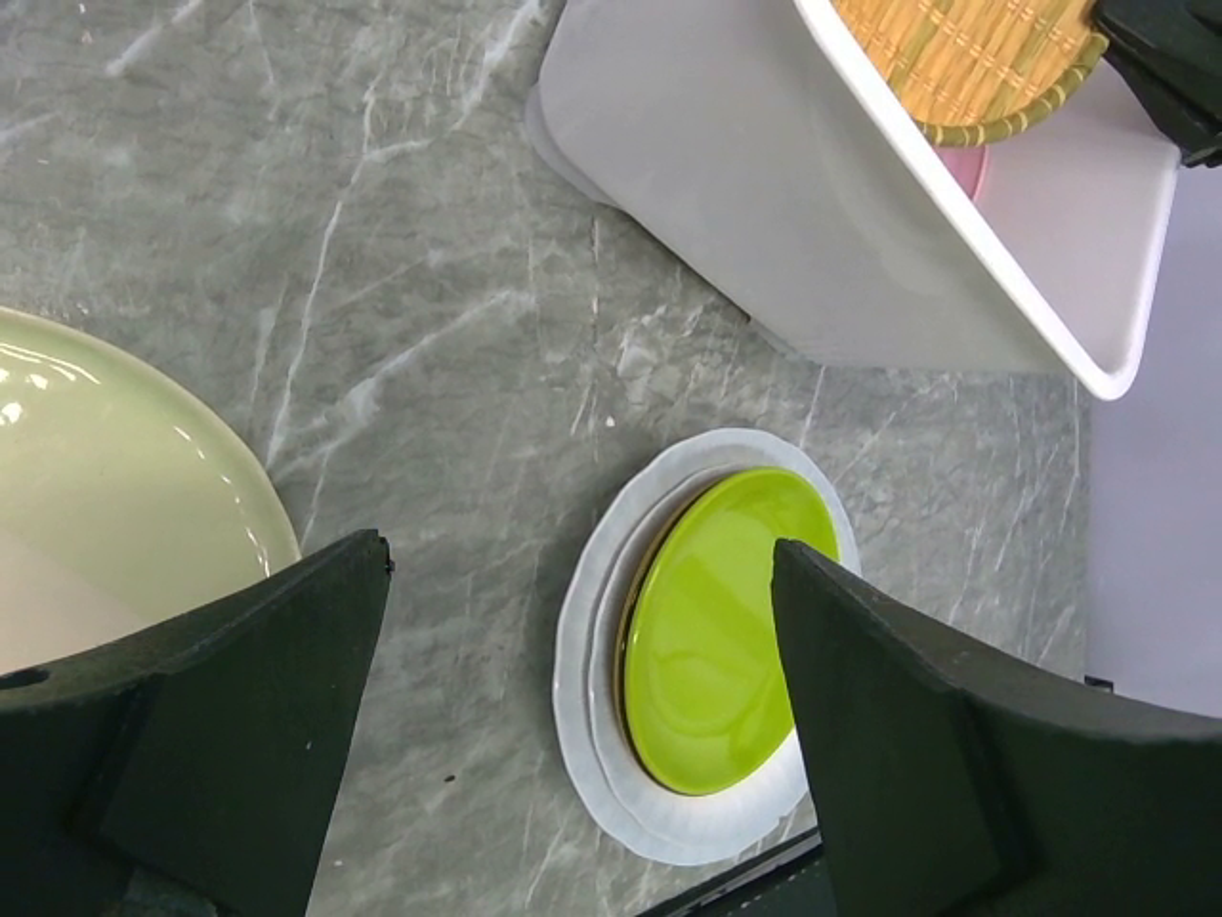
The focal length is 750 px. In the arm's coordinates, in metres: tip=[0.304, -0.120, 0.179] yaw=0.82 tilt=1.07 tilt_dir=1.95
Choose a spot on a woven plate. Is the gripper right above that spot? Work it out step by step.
Woven plate: at (978, 67)
Where the gripper would land: (321, 517)
Error right in the picture ≈ 0.228 m
Error up in the picture ≈ 0.195 m
Picture right, in the arm's axes = (cos(yaw), sin(yaw)) = (cos(0.82), sin(0.82)) = (0.682, 0.731)
Picture up, in the arm's axes = (-sin(yaw), cos(yaw)) = (-0.731, 0.682)
Move = error right × picture right + error up × picture up = 0.228 × (0.682, 0.731) + 0.195 × (-0.731, 0.682) = (0.013, 0.300) m
Target = tip + move = (0.304, -0.120) + (0.013, 0.300) = (0.317, 0.180) m
Distance to move = √(0.013² + 0.300²) = 0.300 m
Lined up (within 0.02 m)? 0.300 ≥ 0.02, so no
